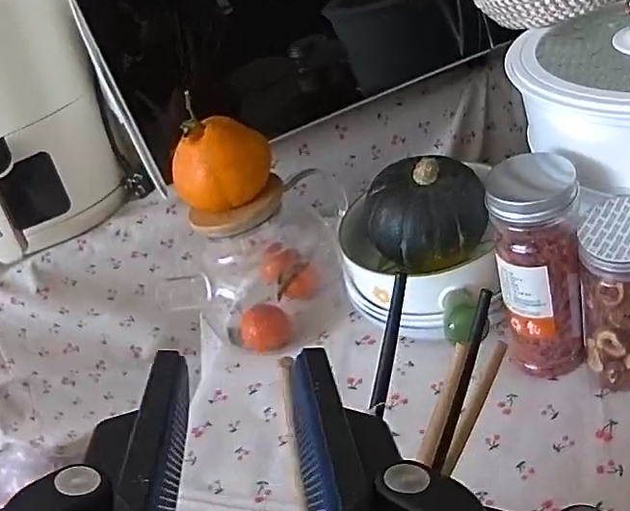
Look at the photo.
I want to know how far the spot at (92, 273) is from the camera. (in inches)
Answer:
25.0 inches
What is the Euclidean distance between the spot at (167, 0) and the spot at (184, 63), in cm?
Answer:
6.2 centimeters
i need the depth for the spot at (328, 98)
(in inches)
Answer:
22.7 inches
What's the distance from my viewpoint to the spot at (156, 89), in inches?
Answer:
20.5 inches
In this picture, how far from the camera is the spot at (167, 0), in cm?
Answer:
48.4 centimeters
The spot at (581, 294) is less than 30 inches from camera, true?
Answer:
yes
